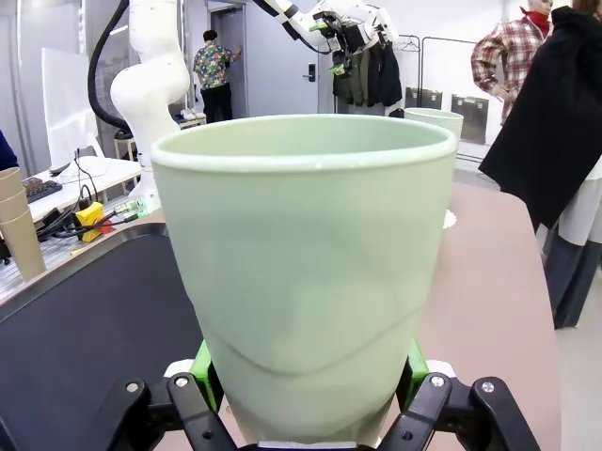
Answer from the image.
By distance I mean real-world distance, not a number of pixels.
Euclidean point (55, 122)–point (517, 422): 110.7 centimeters
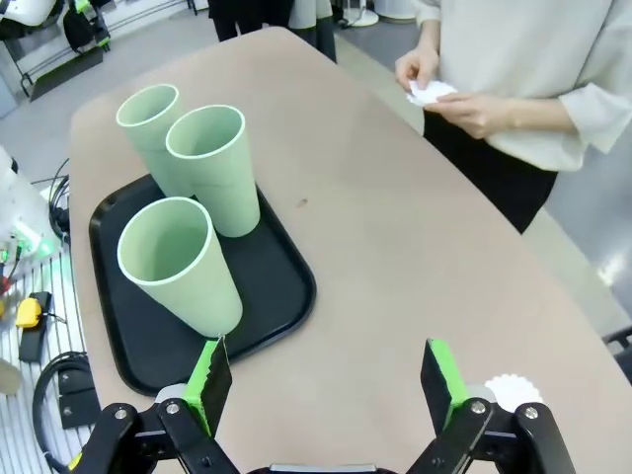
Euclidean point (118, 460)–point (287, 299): 34.2 centimeters
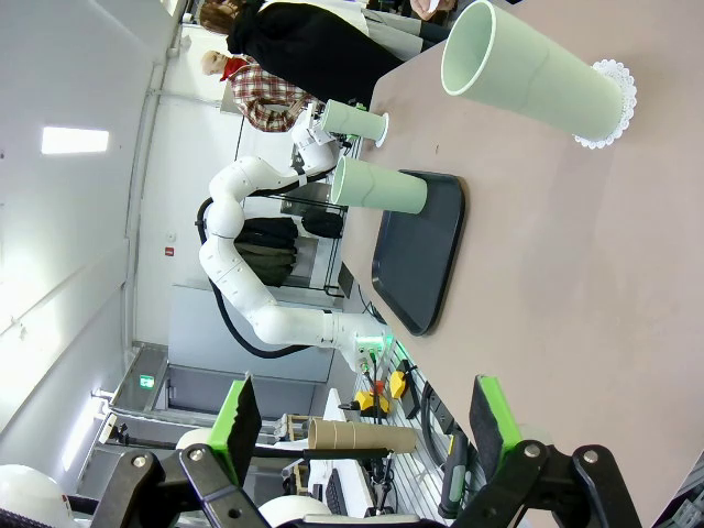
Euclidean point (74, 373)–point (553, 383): 381.1 centimeters
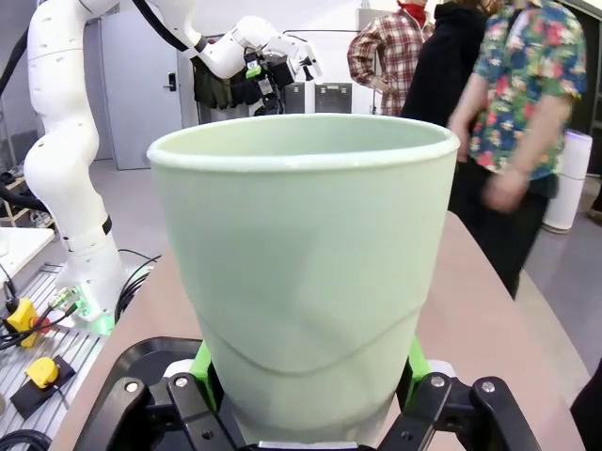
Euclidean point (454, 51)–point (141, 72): 332.6 centimeters
